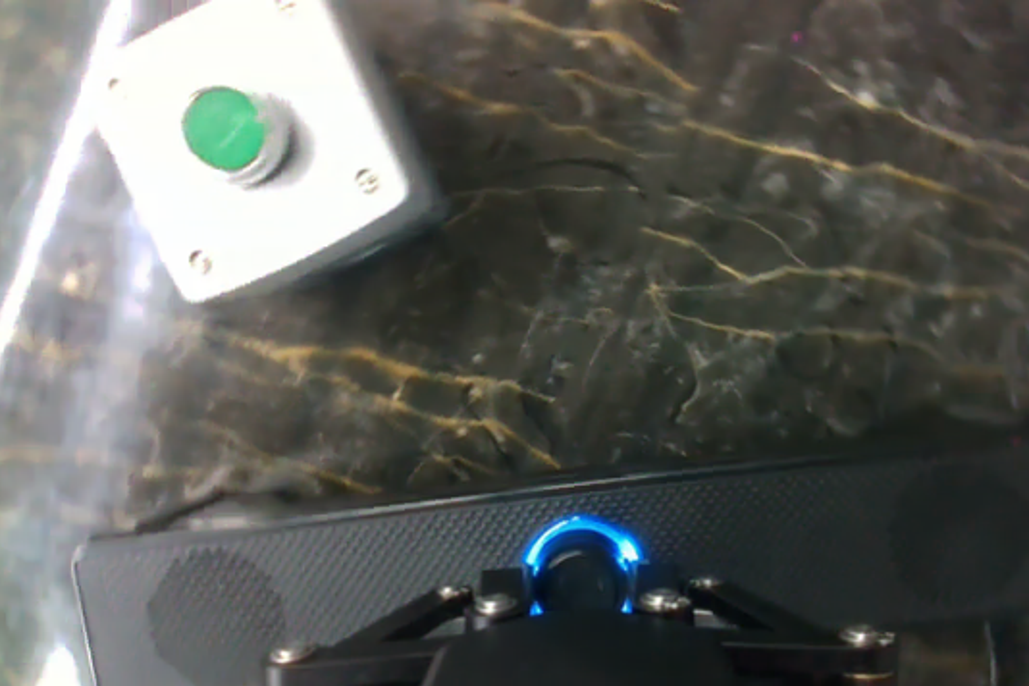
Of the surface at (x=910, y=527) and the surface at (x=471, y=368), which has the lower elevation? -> The surface at (x=471, y=368).
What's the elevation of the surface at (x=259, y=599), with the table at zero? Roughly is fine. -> 6 centimetres.
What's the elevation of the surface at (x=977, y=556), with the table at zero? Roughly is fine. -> 6 centimetres.
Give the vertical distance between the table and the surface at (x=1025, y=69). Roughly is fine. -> 0 centimetres.
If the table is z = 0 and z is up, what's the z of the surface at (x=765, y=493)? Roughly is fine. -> 6 centimetres.
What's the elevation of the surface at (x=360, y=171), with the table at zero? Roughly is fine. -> 7 centimetres.
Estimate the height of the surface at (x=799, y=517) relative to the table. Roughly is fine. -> 6 centimetres.
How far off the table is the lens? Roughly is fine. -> 32 centimetres.
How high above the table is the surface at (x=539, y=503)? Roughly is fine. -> 6 centimetres.
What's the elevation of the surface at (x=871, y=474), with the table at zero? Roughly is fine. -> 6 centimetres.
